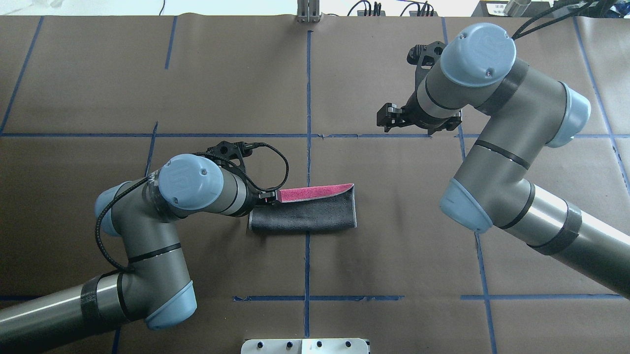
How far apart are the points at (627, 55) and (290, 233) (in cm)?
109.4
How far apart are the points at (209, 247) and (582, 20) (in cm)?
124.9
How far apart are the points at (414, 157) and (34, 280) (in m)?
0.927
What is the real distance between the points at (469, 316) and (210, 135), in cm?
74.8
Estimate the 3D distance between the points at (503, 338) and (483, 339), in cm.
4.3
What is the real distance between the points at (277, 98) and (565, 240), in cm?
71.9
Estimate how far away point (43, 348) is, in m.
0.466
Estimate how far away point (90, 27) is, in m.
1.024
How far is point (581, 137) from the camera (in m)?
0.900
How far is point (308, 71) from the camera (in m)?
0.971
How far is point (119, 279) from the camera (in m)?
0.492
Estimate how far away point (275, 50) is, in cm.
99.0
